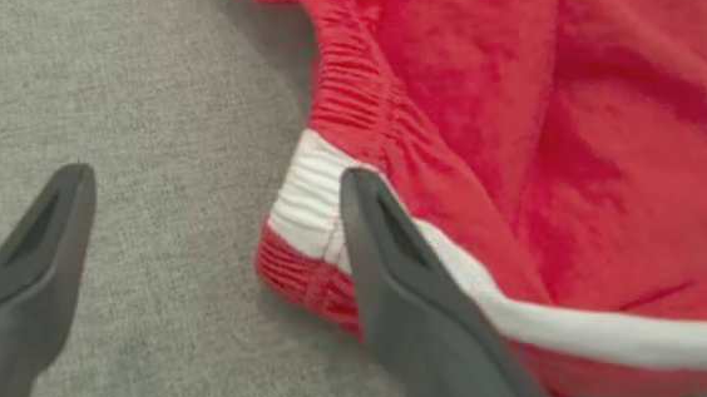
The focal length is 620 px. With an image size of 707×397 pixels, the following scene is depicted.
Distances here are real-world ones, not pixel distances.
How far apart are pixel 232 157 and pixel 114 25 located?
2.89 inches

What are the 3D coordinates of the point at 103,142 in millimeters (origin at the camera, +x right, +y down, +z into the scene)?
(-71, -16, 167)

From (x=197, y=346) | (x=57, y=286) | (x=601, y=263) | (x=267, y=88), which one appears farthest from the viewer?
(x=267, y=88)

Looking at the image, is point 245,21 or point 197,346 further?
point 245,21

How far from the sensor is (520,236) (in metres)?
0.16

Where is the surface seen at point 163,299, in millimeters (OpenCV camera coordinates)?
(-45, 25, 143)

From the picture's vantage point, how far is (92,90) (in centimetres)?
17.8

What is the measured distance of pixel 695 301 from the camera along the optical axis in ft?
0.55

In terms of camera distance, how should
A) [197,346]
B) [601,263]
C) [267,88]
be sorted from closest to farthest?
[197,346], [601,263], [267,88]

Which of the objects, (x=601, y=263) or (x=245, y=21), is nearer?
(x=601, y=263)

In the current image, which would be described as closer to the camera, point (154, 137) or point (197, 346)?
point (197, 346)

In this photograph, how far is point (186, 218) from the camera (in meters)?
0.16

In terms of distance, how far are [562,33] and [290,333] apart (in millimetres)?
101

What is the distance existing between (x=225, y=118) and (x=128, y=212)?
0.146ft

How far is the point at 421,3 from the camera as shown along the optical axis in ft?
0.54

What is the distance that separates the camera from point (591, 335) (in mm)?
131

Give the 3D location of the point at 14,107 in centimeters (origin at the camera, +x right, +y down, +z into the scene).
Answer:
(-10.1, -2.8, 16.7)

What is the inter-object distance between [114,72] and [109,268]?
7.4 cm

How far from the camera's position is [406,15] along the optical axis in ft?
0.54

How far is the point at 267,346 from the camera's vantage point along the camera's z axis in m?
0.14

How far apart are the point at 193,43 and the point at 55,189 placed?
128 millimetres

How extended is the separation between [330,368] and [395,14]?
9.3 cm

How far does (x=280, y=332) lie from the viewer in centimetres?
14.7
